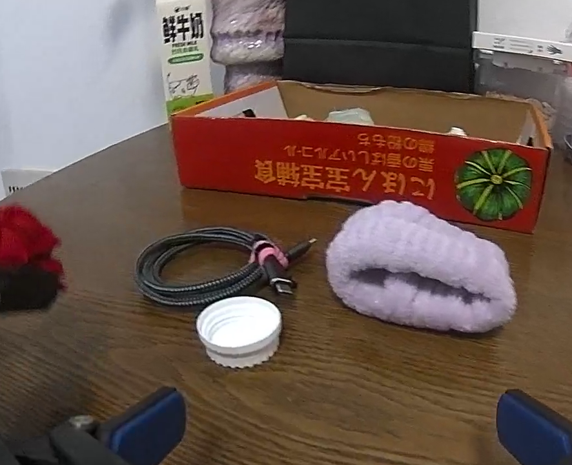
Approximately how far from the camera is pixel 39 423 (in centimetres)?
19.4

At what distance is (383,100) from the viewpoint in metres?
0.569

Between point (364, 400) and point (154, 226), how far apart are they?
0.249 meters

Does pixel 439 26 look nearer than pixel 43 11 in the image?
Yes

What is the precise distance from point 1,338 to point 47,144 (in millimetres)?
1001

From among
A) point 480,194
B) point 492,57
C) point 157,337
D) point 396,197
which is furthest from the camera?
point 492,57

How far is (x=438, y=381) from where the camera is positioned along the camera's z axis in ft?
0.681

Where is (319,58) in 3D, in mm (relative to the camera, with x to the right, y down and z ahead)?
(40, -238, 624)

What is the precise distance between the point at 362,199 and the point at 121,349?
229 millimetres

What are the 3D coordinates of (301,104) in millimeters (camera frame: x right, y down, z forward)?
(17, -168, 616)

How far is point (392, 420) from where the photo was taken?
7.43 inches

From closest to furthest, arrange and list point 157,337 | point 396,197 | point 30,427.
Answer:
point 30,427, point 157,337, point 396,197

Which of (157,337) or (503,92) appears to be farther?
(503,92)

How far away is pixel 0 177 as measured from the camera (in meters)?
1.265

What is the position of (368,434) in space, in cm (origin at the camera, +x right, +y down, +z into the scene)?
(3.3, 8.3, 18.2)

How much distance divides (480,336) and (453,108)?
37.6cm

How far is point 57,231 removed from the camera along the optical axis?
396mm

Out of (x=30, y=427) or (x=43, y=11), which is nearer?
(x=30, y=427)

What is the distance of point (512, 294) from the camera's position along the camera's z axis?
0.699 feet

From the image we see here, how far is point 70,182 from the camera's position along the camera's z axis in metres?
0.526

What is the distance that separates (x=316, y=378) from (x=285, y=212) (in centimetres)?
19.7

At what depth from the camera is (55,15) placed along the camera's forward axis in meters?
0.936

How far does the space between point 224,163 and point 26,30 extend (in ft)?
3.071
